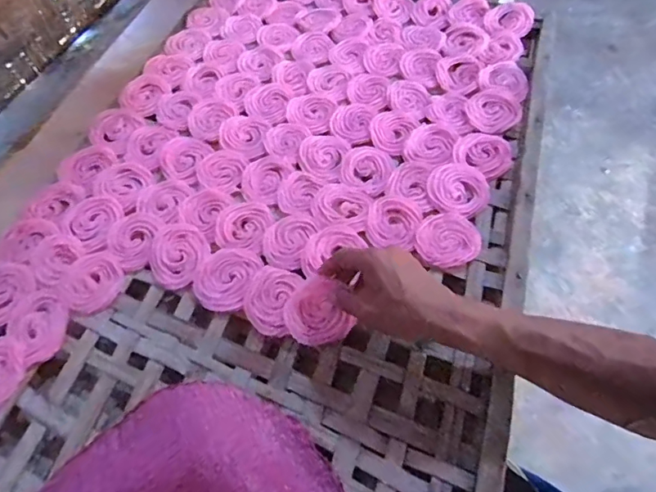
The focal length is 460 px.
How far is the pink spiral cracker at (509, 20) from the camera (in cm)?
73.1
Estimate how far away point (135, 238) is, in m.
0.559
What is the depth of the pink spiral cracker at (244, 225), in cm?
56.0
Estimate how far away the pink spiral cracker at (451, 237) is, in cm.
53.0
